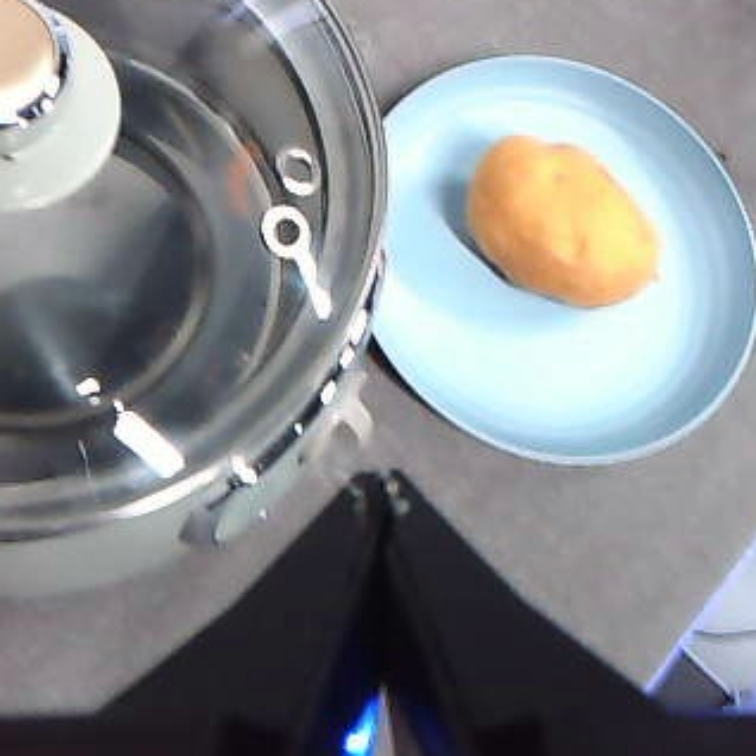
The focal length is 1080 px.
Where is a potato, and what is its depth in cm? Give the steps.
Position in the image: (557, 217)
Edge pixels: (485, 151), (630, 296)
Size in the image = sqrt((630 - 485)^2 + (296 - 151)^2) = 205 px
Actual size: about 9.0 cm
Distance = focal length * actual size / size in the image = 1080 * 9.0 / 205 = 47.4 cm
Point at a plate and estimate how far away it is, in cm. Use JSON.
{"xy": [671, 362], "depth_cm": 50.4}
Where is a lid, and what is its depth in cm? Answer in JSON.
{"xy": [174, 74], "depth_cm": 44.4}
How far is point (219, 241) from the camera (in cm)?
44.5
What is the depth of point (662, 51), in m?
0.579
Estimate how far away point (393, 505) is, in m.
0.120
